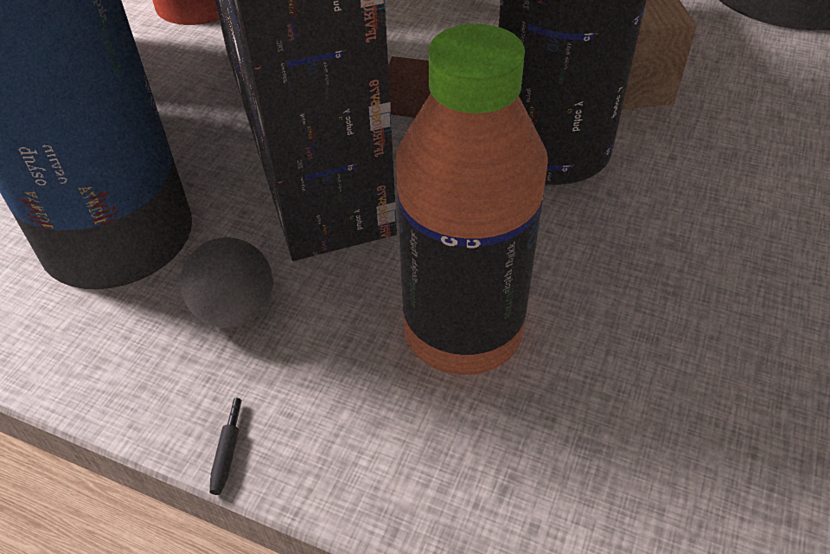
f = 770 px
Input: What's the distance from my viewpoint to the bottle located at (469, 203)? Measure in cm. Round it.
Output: 26
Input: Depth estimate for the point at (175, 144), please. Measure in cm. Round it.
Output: 44
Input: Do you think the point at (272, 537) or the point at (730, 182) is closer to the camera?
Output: point at (272, 537)
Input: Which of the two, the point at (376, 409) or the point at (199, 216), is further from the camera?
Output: point at (199, 216)
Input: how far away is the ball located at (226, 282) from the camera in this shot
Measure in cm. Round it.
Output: 32
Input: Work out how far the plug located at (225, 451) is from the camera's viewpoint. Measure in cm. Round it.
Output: 30
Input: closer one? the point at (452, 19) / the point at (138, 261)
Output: point at (138, 261)
